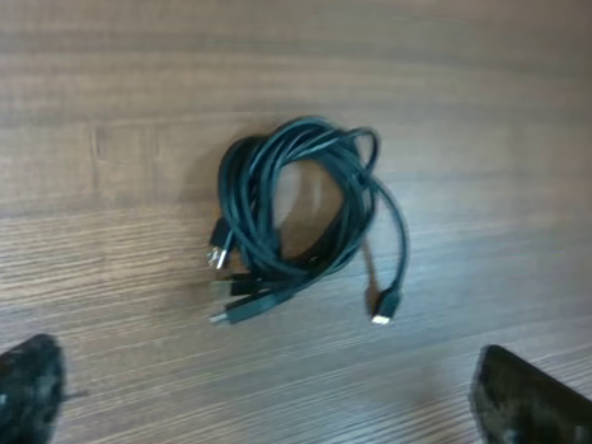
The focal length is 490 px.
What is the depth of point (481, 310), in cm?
41.8
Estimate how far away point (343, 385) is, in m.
0.355
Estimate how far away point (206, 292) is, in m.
0.319
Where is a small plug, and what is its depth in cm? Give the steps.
Position in the image: (387, 304)
Edge pixels: (377, 323), (394, 289)
Size in pixels = √((394 - 377)² + (323 - 289)²) = 38 px
Real size ≈ 2.8 cm
Depth = focal length · real size / size in pixels = 490 · 2.8 / 38 = 36.1 cm
